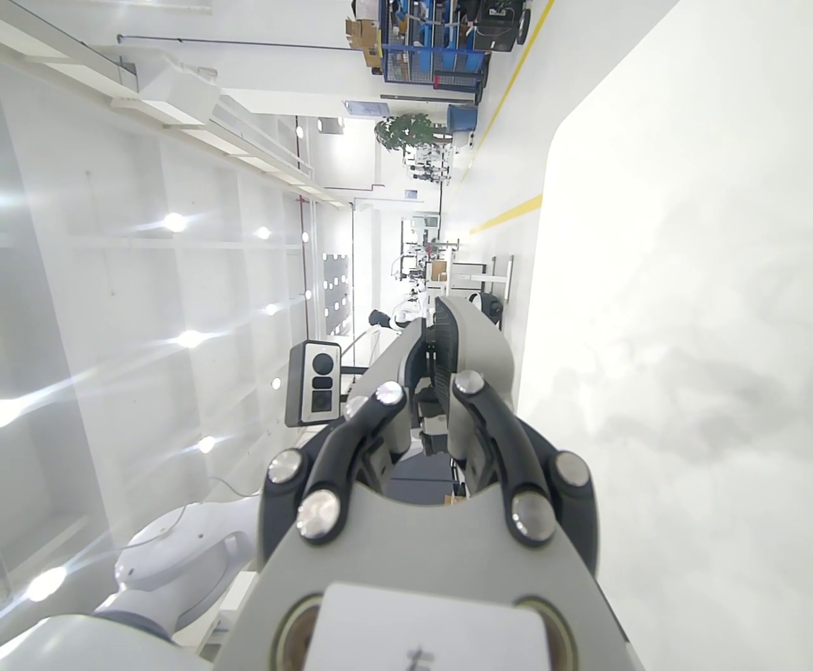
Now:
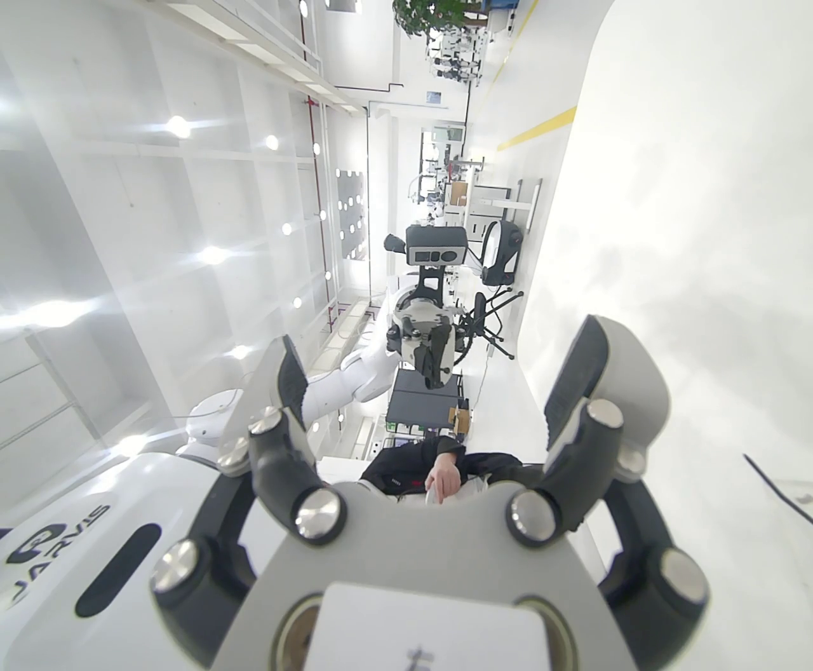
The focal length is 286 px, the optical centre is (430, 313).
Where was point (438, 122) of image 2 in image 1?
[416, 212]
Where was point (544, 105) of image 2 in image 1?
[506, 198]
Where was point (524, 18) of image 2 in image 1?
[481, 137]
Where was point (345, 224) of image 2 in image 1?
[330, 302]
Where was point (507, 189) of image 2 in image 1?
[482, 265]
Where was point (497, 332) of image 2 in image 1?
hidden
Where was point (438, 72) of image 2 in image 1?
[414, 176]
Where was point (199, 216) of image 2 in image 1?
[181, 301]
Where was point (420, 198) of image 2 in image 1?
[402, 275]
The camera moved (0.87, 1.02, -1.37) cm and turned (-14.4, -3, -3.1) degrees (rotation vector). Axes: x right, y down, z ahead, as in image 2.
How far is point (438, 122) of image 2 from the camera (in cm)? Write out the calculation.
Match in image 1: (416, 212)
Lens distortion: small
Without the rotation = (416, 212) rotated by (14.4, 3, 3.1) degrees = (439, 121)
Shift in x = 439 - 438 = 1 px, too small to triangulate
Depth by eye: about 608.2 cm
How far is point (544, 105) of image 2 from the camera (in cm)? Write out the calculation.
Match in image 1: (506, 198)
Lens distortion: small
Without the rotation = (506, 198) rotated by (14.4, 3, 3.1) degrees = (545, 106)
Shift in x = 545 - 544 = 1 px, too small to triangulate
Depth by eye: about 265.4 cm
